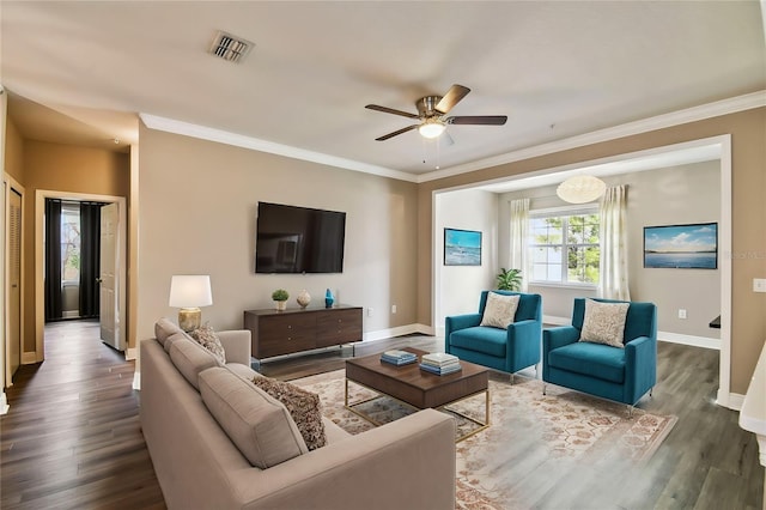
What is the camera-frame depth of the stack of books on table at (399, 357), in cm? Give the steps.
Edge pixels: (380, 355), (417, 360)
True span parallel to the image plane: about 30.4 cm
Apparent span = sqrt((417 - 380)^2 + (360 - 355)^2) = 37 px
Focal length: about 380 px
Distance = focal length * true span / apparent span = 380 * 30.4 / 37 = 312.2 cm
